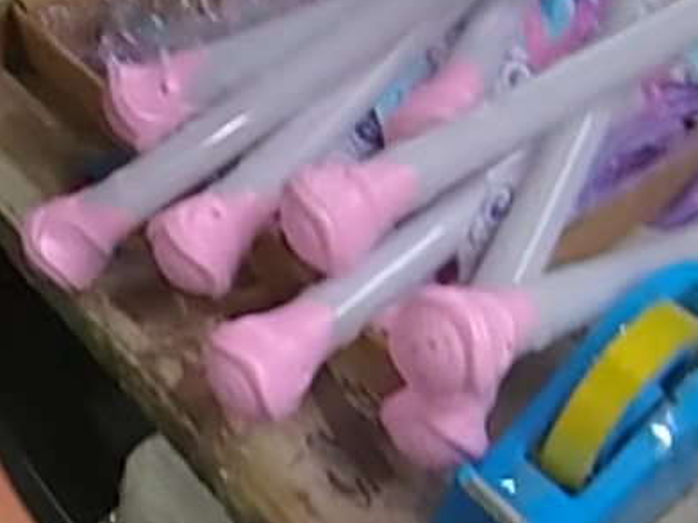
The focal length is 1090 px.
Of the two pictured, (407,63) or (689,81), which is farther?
(689,81)

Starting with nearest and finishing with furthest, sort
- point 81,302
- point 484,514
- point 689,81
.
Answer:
point 484,514 < point 81,302 < point 689,81

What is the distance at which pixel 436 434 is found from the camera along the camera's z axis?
0.518 meters

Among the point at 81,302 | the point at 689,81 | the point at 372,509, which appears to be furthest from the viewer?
the point at 689,81

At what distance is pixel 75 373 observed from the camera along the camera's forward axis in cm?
142.0

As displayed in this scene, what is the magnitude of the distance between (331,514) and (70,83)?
333 millimetres

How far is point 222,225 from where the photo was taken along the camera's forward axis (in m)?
0.582

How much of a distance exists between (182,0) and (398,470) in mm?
380

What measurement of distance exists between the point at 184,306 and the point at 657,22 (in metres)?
0.305

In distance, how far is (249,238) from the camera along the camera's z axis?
0.592m

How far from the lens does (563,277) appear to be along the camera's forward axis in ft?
1.846

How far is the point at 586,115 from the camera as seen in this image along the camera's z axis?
0.611 meters

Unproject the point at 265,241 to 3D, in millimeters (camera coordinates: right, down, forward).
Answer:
(-49, -11, 629)

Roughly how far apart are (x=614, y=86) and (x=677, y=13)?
5.2 cm

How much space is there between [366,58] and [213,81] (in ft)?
0.289

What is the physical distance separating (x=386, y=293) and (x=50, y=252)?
0.193 m

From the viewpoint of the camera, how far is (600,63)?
0.604 meters

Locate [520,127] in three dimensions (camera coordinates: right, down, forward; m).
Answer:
(0.091, -0.072, 0.603)

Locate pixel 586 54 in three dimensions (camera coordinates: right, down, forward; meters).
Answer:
(0.125, -0.110, 0.605)

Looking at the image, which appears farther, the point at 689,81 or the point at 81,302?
the point at 689,81

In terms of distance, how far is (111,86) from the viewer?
0.623m

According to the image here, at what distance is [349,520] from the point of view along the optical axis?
56.6 centimetres

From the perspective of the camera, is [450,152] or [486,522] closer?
[486,522]
